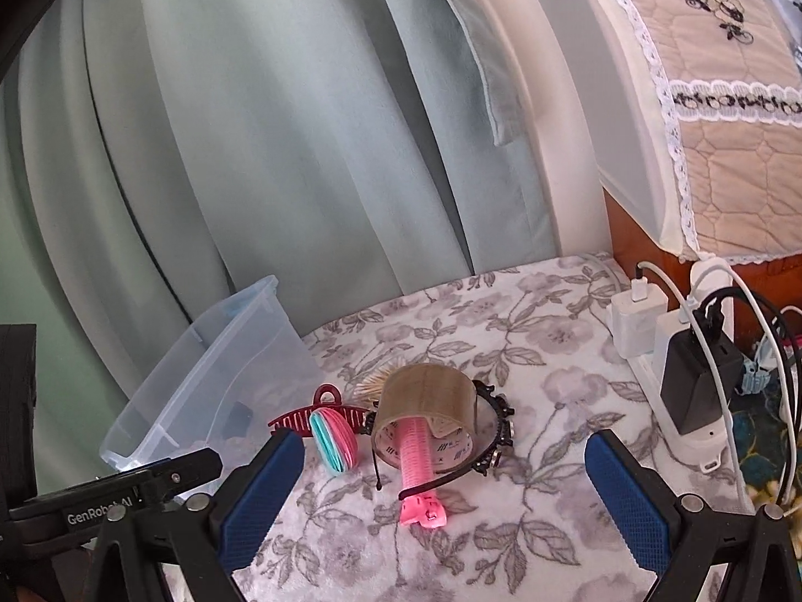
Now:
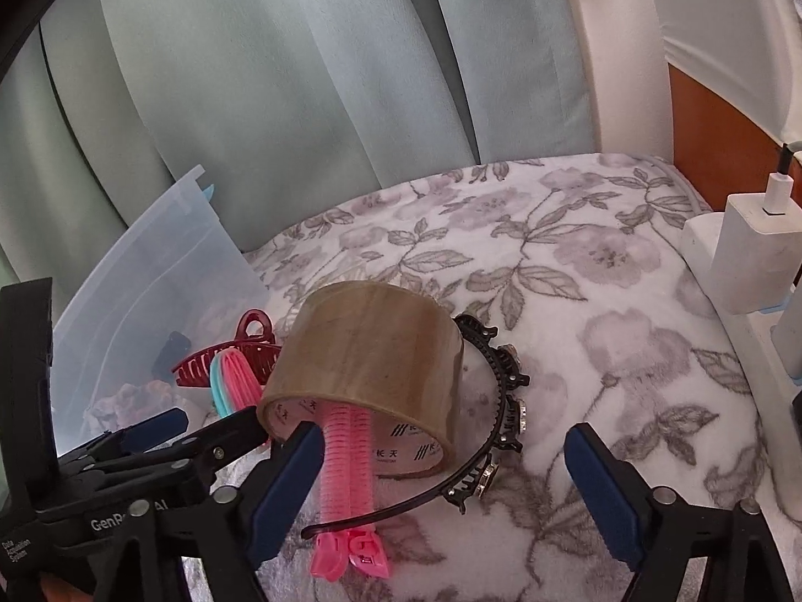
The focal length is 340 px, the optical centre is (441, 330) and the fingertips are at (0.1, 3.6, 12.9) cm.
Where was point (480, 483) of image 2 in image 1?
[492, 460]
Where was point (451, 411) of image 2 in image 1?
[475, 431]
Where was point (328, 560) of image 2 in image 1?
[413, 511]
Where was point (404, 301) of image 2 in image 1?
[446, 371]
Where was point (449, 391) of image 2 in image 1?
[473, 421]
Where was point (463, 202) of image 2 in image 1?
[464, 305]
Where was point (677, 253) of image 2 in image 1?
[604, 326]
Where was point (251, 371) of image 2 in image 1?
[343, 420]
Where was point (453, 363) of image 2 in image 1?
[473, 406]
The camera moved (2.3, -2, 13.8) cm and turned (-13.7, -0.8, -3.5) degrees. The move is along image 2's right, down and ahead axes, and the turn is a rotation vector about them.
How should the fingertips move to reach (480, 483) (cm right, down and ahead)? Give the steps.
In image 1: (492, 460)
Lens distortion: small
With the camera's turn undone = (492, 460) rotated by (13.7, 0.8, 3.5) degrees = (489, 376)
Disparity in y = 376 - 483 = -107 px
Pixels from centre = 376 - 330 = 46 px
Depth = (focal length * move down - pixels from centre * move ahead) / disparity = (340 * (-2) - 46 * 13.8) / (-107) = (-680 - 634.8) / (-107) = -1314.8 / (-107) = 12.3 cm
Right of the camera ~ 1.5 cm
Down from the camera ~ 6.0 cm
Offset = (right, down, depth) - fingertips = (1.5, 6.0, 12.3) - (0.1, 3.6, 12.9) = (1.4, 2.4, -0.6) cm
Between the fingers? no
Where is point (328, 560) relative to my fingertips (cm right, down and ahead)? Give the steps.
In image 1: (413, 511)
Lens distortion: too large to triangulate
Depth by eye ~ 11.0 cm
Right of the camera ~ -4.7 cm
Down from the camera ~ 9.5 cm
Offset = (right, down, depth) - fingertips = (-4.7, 9.5, 11.0) - (0.1, 3.6, 12.9) = (-4.8, 5.9, -1.9) cm
Between the fingers? no
